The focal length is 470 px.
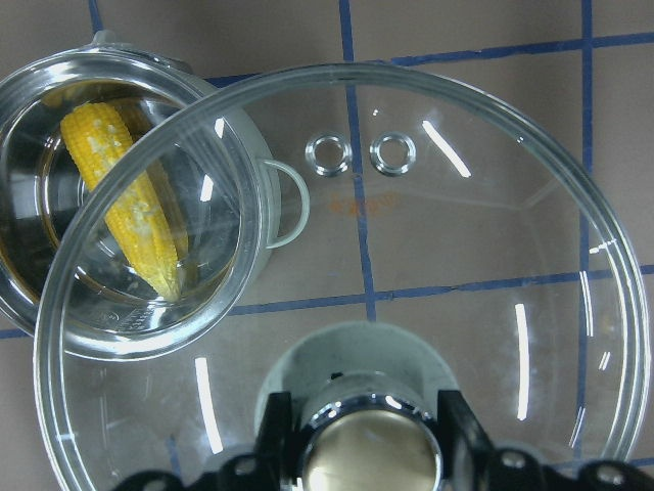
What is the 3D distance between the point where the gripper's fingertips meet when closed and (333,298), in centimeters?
35.7

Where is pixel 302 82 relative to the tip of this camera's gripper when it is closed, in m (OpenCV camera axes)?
(-0.022, -0.120, 0.017)

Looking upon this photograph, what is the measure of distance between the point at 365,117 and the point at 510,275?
0.757ft

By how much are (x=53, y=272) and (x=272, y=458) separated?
120 millimetres

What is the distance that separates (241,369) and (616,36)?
522 millimetres

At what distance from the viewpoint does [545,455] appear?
1.813ft

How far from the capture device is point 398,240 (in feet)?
1.654

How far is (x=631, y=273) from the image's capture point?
0.189m

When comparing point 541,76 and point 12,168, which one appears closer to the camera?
point 12,168

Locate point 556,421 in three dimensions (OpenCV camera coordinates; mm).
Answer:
(260, 209, 548)

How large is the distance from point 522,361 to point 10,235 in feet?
1.721

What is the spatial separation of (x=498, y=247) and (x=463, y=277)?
49 mm

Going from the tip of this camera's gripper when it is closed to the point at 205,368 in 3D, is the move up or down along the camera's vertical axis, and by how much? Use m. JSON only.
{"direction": "down", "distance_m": 0.081}

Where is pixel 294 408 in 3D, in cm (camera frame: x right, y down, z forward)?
(-1.2, 5.3, 15.2)

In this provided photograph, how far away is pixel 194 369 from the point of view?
52.8 cm

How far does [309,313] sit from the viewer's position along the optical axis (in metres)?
0.519

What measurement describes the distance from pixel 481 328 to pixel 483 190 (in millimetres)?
153

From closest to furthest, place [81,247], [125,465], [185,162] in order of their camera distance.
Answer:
[81,247], [185,162], [125,465]

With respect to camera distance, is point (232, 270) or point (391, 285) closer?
point (232, 270)

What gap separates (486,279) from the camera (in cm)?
51.4

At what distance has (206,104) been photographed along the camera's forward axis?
0.573ft

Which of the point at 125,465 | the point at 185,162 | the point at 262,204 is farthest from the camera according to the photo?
the point at 125,465

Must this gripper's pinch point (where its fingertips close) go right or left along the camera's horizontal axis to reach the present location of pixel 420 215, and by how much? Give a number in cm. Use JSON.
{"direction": "right", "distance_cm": 8.1}

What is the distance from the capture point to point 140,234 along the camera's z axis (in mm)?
413

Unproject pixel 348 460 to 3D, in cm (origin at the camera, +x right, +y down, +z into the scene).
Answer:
(0.4, 5.9, 12.8)

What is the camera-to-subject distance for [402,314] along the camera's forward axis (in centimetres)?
52.1

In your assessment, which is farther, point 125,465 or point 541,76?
point 125,465
